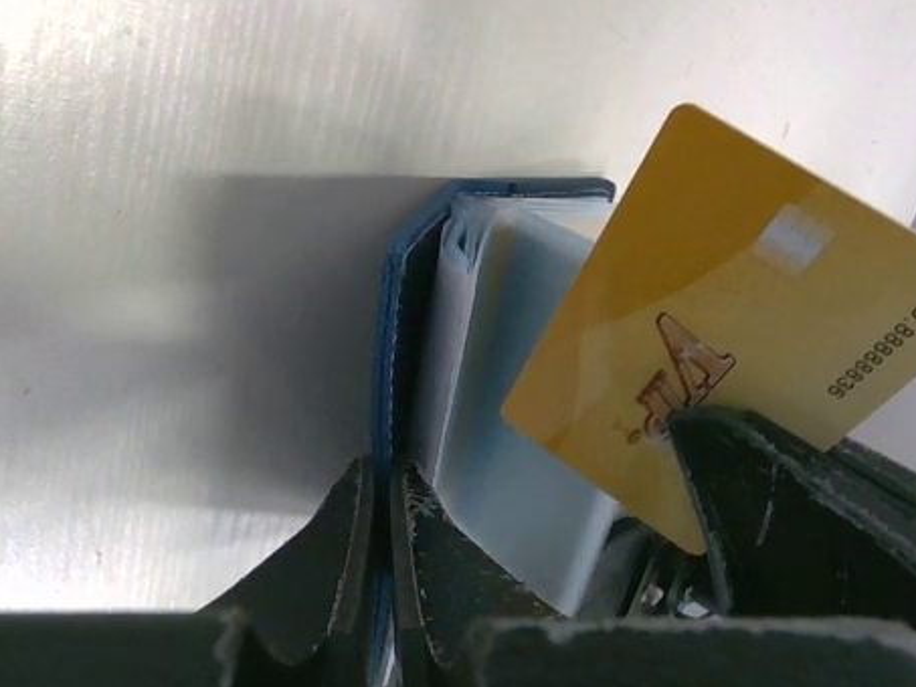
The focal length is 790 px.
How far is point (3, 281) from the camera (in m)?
0.13
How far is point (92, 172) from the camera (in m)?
0.13
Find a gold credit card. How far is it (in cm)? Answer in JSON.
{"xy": [739, 285], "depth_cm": 13.9}
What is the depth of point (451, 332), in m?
0.18
